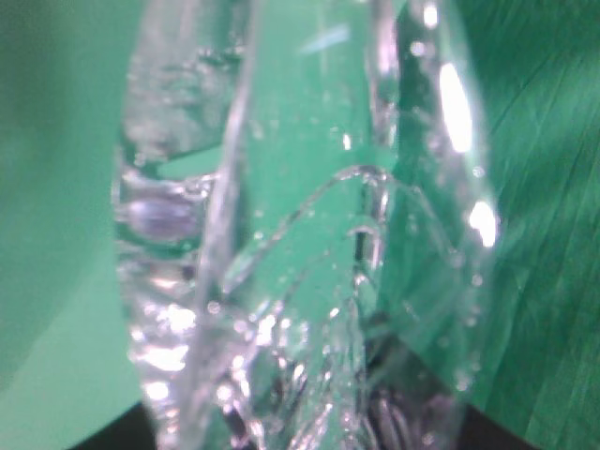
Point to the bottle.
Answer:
(300,244)

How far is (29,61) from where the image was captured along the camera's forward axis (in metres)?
0.158

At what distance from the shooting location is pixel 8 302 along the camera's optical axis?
0.574 ft

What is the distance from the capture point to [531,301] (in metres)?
0.352

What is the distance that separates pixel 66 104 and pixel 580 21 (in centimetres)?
40.3

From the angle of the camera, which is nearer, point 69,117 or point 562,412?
point 69,117

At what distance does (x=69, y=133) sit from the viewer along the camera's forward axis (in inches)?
7.04

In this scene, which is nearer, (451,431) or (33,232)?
(451,431)

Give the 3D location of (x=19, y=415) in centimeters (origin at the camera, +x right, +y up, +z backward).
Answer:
(-11.6, -8.5, -19.0)

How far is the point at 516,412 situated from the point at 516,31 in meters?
0.310

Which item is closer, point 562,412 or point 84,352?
point 84,352

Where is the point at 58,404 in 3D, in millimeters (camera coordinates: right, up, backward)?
(-109, -88, -207)

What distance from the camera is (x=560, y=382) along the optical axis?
33.7 cm

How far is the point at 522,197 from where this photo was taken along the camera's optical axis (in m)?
0.367

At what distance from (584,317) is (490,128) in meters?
0.161

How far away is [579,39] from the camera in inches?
15.06

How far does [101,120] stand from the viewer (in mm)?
190

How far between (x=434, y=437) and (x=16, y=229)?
0.533 feet
